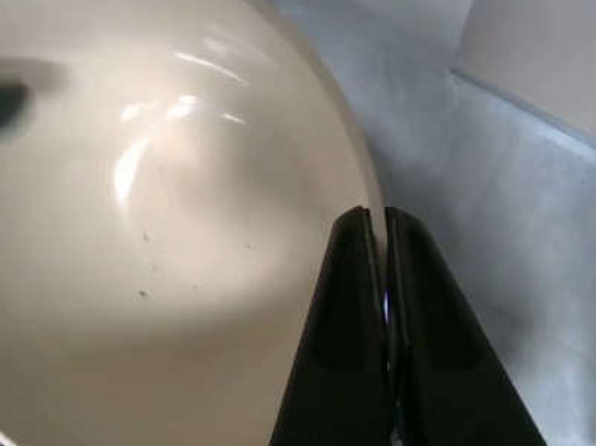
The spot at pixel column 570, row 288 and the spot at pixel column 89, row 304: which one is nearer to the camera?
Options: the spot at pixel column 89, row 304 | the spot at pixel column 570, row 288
the spot at pixel column 89, row 304

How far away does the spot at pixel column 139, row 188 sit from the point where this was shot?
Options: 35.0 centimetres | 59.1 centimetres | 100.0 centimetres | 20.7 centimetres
20.7 centimetres

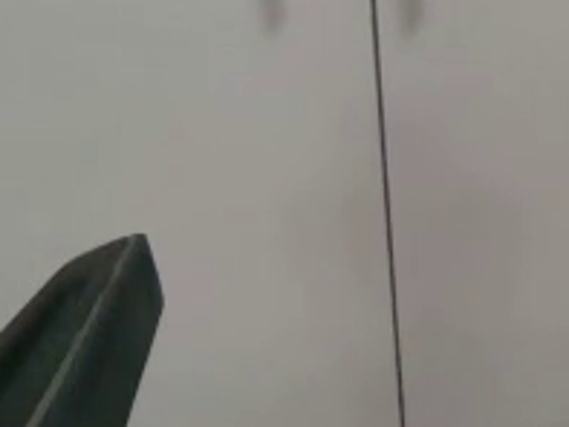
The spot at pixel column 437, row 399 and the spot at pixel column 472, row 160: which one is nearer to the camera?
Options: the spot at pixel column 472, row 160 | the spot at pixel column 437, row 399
the spot at pixel column 472, row 160

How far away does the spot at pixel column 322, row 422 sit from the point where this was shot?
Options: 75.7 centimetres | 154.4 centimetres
75.7 centimetres

